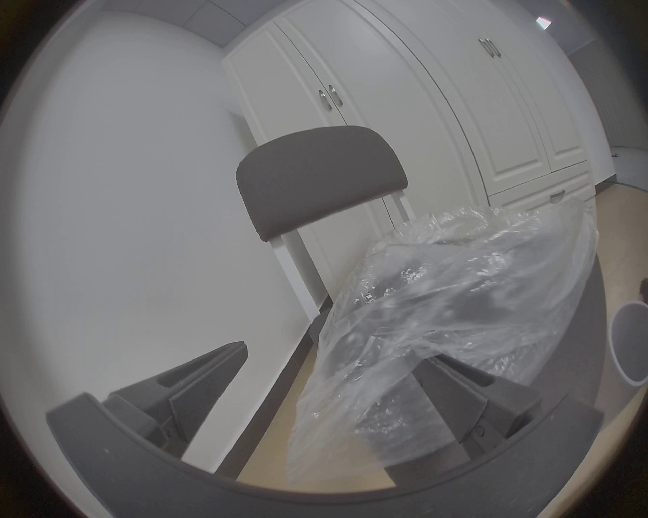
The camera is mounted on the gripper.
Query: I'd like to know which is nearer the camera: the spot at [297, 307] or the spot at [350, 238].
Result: The spot at [350, 238]
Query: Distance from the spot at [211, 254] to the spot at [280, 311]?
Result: 42.7 centimeters
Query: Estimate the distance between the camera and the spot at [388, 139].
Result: 54.5 centimeters
